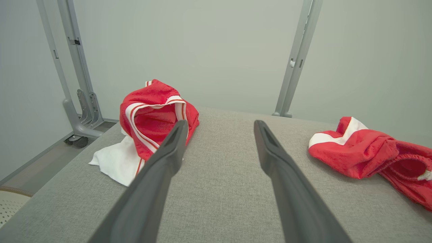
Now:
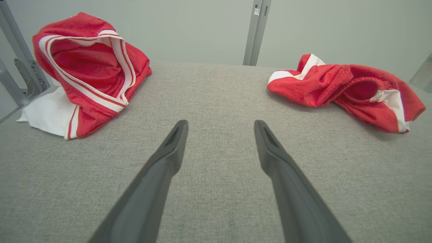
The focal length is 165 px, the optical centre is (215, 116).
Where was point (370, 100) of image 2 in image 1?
[418, 178]
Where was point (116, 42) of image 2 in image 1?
[179, 104]
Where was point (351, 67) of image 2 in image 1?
[397, 143]
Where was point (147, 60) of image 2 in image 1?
[197, 114]
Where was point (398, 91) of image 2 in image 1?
out of view
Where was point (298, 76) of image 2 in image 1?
[339, 140]
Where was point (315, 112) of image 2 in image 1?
[359, 184]
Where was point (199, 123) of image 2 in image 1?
[245, 185]
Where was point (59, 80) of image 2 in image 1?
[133, 137]
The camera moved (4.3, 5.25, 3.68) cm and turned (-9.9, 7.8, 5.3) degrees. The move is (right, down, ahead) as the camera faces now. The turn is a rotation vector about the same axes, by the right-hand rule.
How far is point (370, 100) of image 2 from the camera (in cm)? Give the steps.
Match in image 1: (418, 178)
Lens distortion: too large to triangulate
Estimated depth ≈ 25.9 cm
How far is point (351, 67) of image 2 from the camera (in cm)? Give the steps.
Match in image 1: (397, 143)
Lens distortion: too large to triangulate
Estimated depth ≈ 26.4 cm
